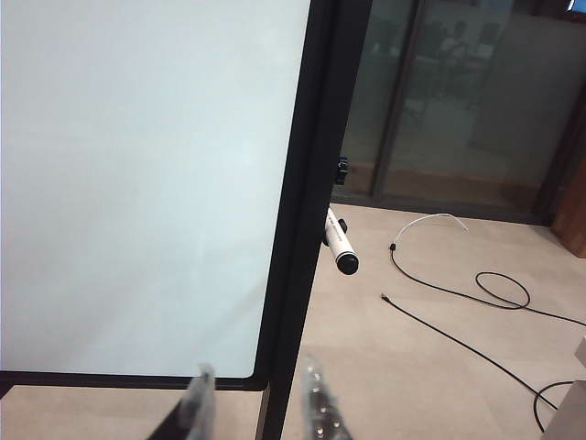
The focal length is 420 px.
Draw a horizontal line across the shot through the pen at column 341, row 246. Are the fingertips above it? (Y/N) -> N
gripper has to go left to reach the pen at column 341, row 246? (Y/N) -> N
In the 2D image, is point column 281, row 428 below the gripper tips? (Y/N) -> Y
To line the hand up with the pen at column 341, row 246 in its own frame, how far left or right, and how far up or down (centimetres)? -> 3.5 cm right, 8.8 cm down
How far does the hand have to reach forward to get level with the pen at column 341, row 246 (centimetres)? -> approx. 17.8 cm
